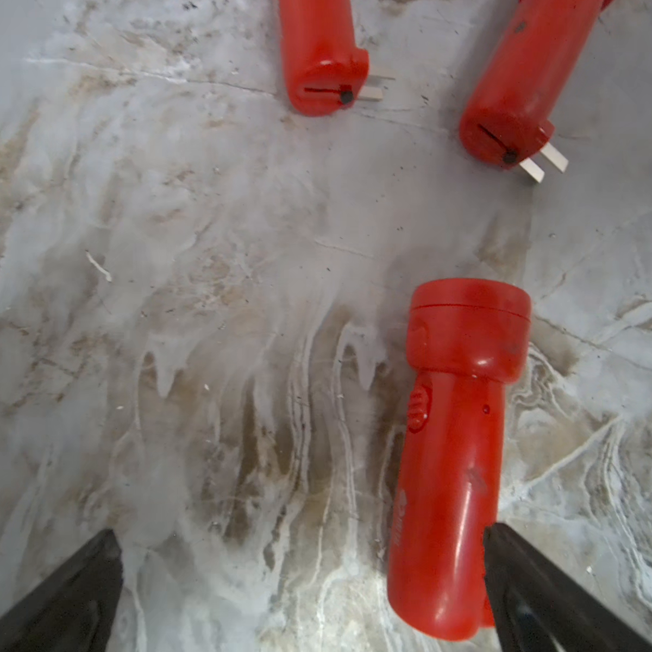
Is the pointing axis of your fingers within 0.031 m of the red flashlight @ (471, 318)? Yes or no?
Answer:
No
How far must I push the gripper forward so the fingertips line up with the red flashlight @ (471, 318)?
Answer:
59 mm
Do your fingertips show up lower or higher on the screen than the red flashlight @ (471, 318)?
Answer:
Lower
